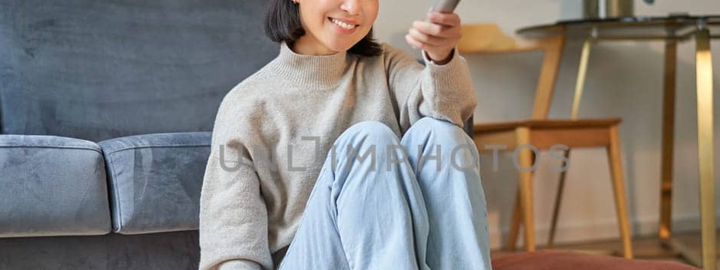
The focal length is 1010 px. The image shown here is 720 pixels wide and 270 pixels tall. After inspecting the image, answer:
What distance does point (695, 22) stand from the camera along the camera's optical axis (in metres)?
2.75

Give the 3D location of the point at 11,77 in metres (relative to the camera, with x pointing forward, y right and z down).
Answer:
(2.13, -0.72, -0.12)

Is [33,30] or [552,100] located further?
[552,100]

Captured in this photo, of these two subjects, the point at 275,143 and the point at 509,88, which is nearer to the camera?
the point at 275,143

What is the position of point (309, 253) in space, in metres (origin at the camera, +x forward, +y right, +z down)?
(1.40, -0.07, 0.16)

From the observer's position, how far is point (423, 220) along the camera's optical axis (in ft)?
4.38

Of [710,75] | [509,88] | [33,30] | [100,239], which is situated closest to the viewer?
[100,239]

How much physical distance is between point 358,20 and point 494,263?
2.37 feet

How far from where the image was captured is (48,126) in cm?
210

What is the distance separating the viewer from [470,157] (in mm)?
1391

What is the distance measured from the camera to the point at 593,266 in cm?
183

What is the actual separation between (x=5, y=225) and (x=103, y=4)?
2.74 feet

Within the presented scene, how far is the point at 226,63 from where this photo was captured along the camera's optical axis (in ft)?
7.73

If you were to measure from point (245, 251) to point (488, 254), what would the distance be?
0.34m

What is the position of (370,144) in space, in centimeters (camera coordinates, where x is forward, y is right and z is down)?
(133, 1, 1)

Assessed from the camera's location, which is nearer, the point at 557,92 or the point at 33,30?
the point at 33,30

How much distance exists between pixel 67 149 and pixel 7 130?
1.59 feet

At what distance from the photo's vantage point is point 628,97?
3.63 m

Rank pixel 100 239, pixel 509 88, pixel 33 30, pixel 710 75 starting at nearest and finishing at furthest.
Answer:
pixel 100 239 < pixel 33 30 < pixel 710 75 < pixel 509 88

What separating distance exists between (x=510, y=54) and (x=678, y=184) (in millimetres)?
916

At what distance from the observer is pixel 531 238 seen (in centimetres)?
277

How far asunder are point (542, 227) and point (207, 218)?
2.17 metres

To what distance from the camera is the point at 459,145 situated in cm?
139
